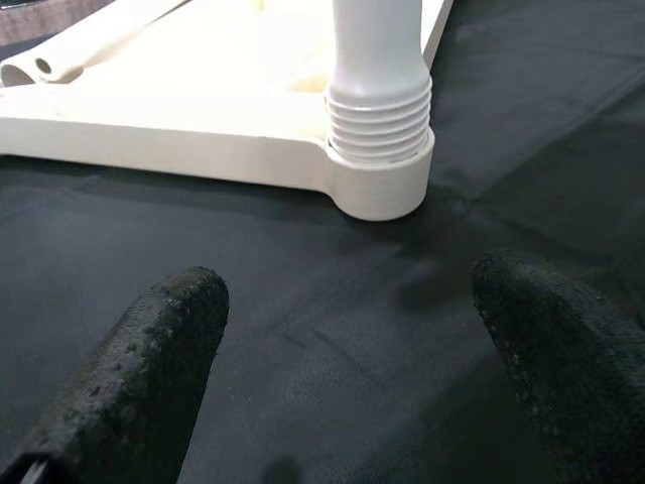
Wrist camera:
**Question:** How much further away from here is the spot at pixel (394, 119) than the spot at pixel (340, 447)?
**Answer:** ~4.1 centimeters

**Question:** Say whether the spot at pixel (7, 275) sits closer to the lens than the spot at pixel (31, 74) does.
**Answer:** yes

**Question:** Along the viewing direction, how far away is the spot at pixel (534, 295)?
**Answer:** ~7.7 centimeters

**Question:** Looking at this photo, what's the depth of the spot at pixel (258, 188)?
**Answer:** ~25.5 centimeters

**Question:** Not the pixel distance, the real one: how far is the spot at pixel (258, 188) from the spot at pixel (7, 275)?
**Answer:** ~14.6 centimeters

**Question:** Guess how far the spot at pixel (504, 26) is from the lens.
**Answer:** ~41.6 centimeters

